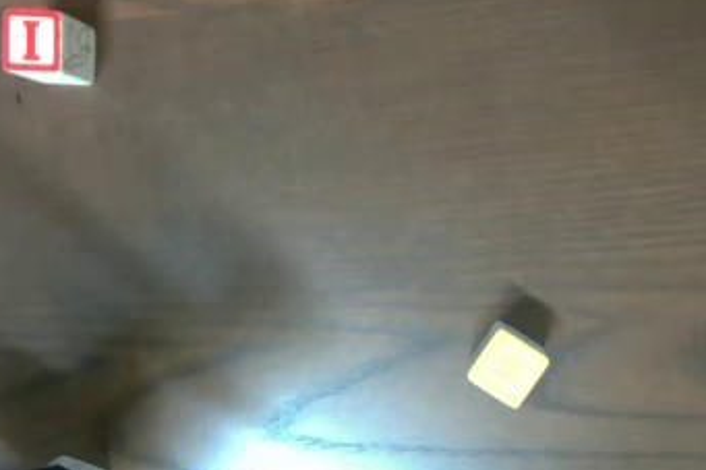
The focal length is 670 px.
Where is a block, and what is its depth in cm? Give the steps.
Position in the image: (46, 38)
Endpoints: (48, 9), (48, 81)
Apparent size = 81 - 9 = 72 px
Real size: about 3.4 cm
Distance = focal length * real size / apparent size = 670 * 3.4 / 72 = 31.6 cm
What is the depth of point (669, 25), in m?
0.34
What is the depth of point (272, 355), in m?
0.37
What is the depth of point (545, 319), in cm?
35.6
